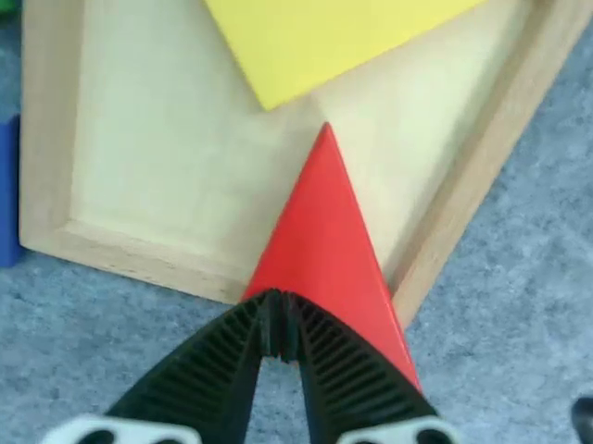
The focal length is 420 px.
<question>Which is nearer to the camera, would you say: the point at (536, 255) or the point at (93, 30)?</question>
<answer>That's the point at (93, 30).</answer>
<question>Which is nearer to the camera, would you say: the flat red triangle seen at (321, 231) or the point at (471, 330)?</question>
<answer>That's the flat red triangle seen at (321, 231).</answer>
<question>In this picture, how far from the camera is the point at (199, 137)? Round it.</question>
<answer>Roughly 0.11 meters from the viewpoint.</answer>
<question>How far away from the viewer does the point at (208, 277) sit? Round it.</question>
<answer>0.13 meters or so.</answer>
<question>How far does the point at (309, 171) lie from the point of view of this shot? Round it.</question>
<answer>It's about 0.11 meters away.</answer>
<question>I want to know how far the point at (544, 183) is from the camera. Round it.</question>
<answer>Looks like 0.12 meters.</answer>
